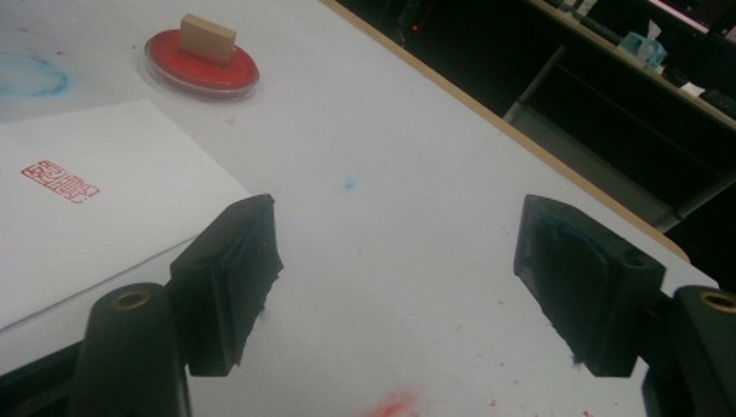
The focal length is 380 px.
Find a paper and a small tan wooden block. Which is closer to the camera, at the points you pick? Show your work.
Paper: pixel (115, 188), depth ≈ 19.1 cm
Small tan wooden block: pixel (205, 39), depth ≈ 26.9 cm
Comparison: 19.1 < 26.9
Answer: paper
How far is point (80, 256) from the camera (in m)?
0.16
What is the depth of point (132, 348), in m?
0.05
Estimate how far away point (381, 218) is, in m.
0.26
